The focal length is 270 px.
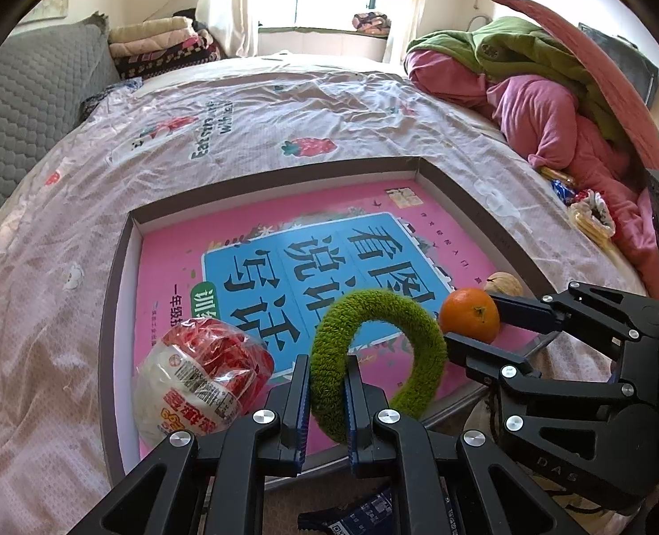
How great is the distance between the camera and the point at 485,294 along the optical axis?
0.475ft

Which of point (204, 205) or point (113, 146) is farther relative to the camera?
point (113, 146)

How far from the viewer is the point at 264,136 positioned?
13.79 inches

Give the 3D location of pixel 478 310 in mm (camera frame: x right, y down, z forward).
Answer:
(85, 23, 139)

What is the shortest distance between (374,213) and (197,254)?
0.16 metres

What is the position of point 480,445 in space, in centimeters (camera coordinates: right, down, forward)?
(4.4, 5.0, 5.8)

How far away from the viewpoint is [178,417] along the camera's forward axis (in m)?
0.08

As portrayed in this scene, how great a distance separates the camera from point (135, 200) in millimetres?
248

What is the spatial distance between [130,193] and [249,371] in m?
0.28

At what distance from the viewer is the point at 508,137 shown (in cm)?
51.7

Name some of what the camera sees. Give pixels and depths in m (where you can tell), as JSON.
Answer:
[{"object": "shallow brown-rimmed box", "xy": [111, 299], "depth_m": 0.142}, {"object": "blue packet", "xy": [370, 530]}, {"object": "pink strawberry-print bedsheet", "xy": [245, 121], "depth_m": 0.388}, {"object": "fuzzy green ring", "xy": [378, 352]}]

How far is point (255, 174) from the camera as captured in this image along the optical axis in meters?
0.23

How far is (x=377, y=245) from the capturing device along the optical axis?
0.22 meters

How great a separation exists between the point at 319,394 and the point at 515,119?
27.97 inches

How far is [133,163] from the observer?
294 millimetres

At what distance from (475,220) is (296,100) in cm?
42.9

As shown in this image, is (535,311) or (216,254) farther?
(216,254)

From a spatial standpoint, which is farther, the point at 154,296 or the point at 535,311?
the point at 154,296
